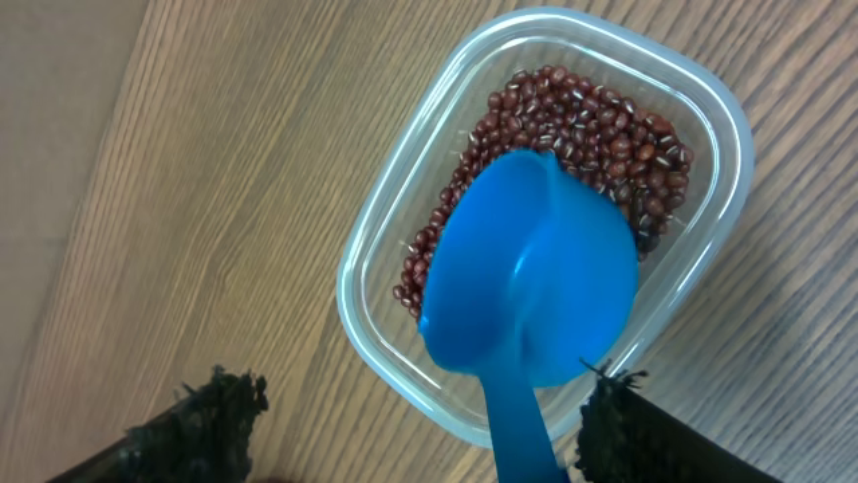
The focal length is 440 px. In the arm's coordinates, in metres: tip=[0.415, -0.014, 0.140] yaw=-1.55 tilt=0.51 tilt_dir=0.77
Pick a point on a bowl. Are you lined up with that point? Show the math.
Bowl: pixel (534, 38)
Going straight down, the gripper lands at: (525, 289)
Gap right in the picture ≈ 0.011 m
Gap up in the picture ≈ 0.105 m
Picture right, in the arm's axes = (cos(yaw), sin(yaw)) = (cos(-1.55), sin(-1.55)) = (0.021, -1.000)
Picture up, in the arm's axes = (-sin(yaw), cos(yaw)) = (1.000, 0.021)
Move = gap right * picture right + gap up * picture up = 0.011 * (0.021, -1.000) + 0.105 * (1.000, 0.021) = (0.105, -0.009) m
Goal = tip + move = (0.415, -0.014) + (0.105, -0.009) = (0.520, -0.023) m
Distance to move = sqrt(0.105^2 + (-0.009)^2) = 0.105 m
Lined up (within 0.02 m)? 0.105 >= 0.02, so no
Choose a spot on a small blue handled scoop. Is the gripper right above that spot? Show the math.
Small blue handled scoop: pixel (531, 283)
Going straight down, the gripper lands at: (525, 289)
Gap right in the picture ≈ 0.016 m
Gap up in the picture ≈ 0.020 m
Picture right, in the arm's axes = (cos(yaw), sin(yaw)) = (cos(-1.55), sin(-1.55)) = (0.021, -1.000)
Picture up, in the arm's axes = (-sin(yaw), cos(yaw)) = (1.000, 0.021)
Move = gap right * picture right + gap up * picture up = 0.016 * (0.021, -1.000) + 0.020 * (1.000, 0.021) = (0.020, -0.016) m
Goal = tip + move = (0.415, -0.014) + (0.020, -0.016) = (0.435, -0.030) m
Distance to move = sqrt(0.020^2 + (-0.016)^2) = 0.026 m
Lined up (within 0.02 m)? 0.026 >= 0.02, so no
